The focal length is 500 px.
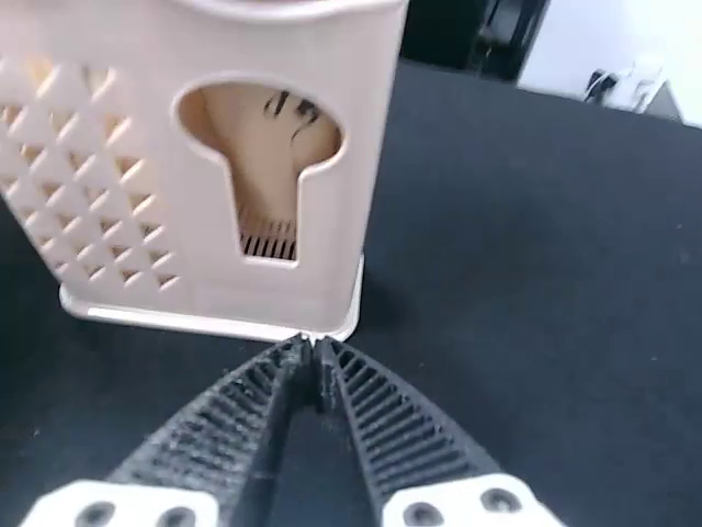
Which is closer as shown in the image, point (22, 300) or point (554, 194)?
point (22, 300)

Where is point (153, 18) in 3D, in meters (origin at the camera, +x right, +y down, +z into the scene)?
(-0.046, -0.057, 0.119)

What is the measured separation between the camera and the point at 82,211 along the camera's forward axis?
174mm

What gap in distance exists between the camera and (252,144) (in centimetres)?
15.7

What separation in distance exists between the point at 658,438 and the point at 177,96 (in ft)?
0.738

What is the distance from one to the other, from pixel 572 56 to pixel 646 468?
1.576 meters

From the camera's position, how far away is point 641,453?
8.03 inches

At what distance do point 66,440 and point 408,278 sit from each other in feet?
0.535

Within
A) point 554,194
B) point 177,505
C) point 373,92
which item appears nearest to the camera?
point 177,505

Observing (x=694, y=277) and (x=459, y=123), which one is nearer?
(x=694, y=277)

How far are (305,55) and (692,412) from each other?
0.220 metres

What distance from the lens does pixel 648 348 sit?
0.773ft

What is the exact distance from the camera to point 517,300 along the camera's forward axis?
0.248m

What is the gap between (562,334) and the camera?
237 mm

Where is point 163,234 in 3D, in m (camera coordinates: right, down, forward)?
(-0.065, -0.008, 0.179)

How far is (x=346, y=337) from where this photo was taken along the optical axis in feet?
0.738

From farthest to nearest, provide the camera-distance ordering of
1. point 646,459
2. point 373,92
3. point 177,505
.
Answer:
point 646,459 > point 373,92 > point 177,505

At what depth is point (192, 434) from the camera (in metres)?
0.091

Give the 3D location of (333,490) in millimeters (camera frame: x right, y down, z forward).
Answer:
(-4, 87, 187)

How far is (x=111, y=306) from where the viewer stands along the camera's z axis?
222 mm

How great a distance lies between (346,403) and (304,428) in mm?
106

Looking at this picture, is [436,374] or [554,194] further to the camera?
[554,194]

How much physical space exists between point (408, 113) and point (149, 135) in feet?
0.750
